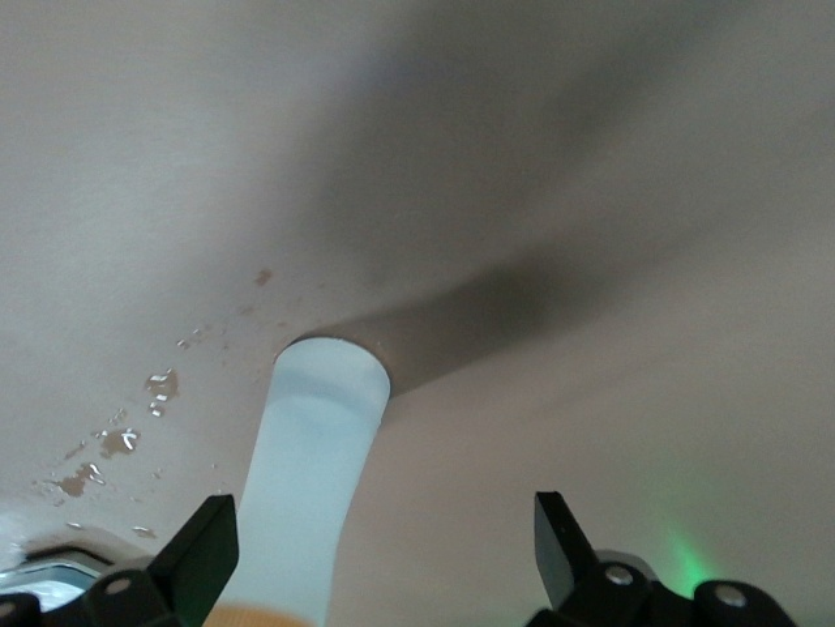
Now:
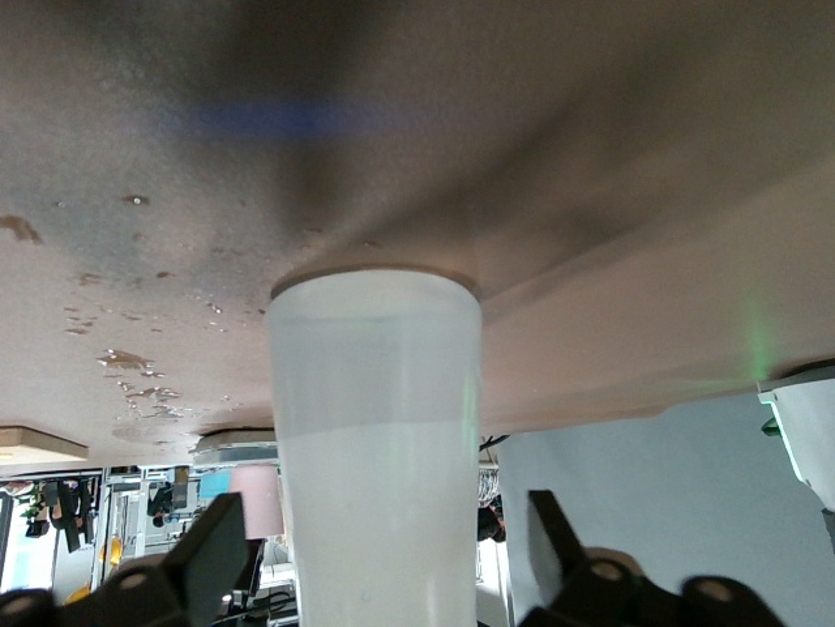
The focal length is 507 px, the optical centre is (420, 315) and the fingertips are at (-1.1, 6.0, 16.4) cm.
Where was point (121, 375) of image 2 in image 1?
[137, 401]
